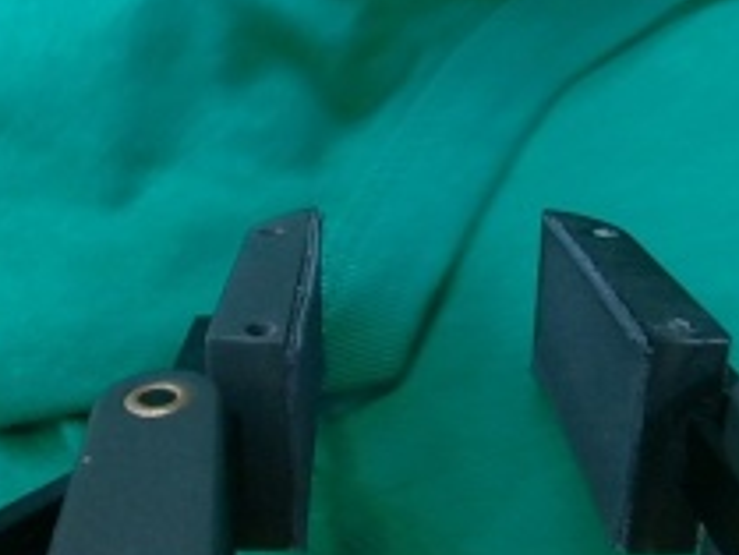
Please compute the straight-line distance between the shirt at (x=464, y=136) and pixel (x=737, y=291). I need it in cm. 4.1 cm
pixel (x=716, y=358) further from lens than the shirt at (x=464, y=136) No
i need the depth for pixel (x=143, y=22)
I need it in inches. 4.4 in
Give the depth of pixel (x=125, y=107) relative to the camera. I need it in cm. 10.9 cm
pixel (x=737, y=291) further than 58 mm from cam Yes
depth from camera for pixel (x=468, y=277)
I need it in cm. 10.2 cm
